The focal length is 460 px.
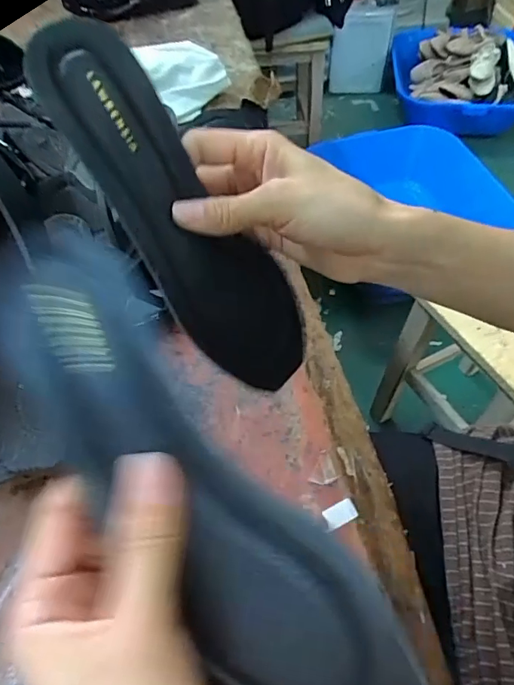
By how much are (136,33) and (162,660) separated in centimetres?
104.4

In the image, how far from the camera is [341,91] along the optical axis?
2046mm

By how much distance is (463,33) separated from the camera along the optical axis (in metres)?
1.718

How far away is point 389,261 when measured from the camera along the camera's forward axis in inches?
10.18

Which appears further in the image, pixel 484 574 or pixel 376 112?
pixel 376 112

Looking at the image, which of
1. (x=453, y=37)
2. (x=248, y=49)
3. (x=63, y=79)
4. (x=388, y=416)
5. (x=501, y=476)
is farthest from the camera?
(x=453, y=37)

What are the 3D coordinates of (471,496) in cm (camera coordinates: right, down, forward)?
(19.3, 13.9, 41.8)

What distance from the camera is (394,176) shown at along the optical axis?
157.1 cm

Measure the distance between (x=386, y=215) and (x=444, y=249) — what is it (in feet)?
0.153

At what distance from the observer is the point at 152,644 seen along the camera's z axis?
133 millimetres

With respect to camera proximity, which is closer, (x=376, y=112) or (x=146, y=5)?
(x=146, y=5)

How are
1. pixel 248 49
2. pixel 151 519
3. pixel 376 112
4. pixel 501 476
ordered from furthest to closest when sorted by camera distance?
pixel 376 112, pixel 248 49, pixel 501 476, pixel 151 519

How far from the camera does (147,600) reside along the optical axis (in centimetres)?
14.0

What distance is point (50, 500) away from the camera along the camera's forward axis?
0.555 feet

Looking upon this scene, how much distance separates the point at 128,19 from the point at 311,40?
54.2 centimetres

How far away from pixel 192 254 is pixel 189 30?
816 mm

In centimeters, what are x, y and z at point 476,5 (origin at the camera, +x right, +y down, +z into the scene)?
(100.9, -154.7, 213.0)

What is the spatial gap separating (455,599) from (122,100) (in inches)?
17.23

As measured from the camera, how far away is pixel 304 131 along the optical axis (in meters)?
1.460

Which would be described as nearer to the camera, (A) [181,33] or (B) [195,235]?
(B) [195,235]

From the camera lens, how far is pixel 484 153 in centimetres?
156.1

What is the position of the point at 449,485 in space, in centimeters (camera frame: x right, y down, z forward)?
(17.8, 13.3, 42.9)

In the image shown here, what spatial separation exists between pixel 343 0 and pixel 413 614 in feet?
4.758
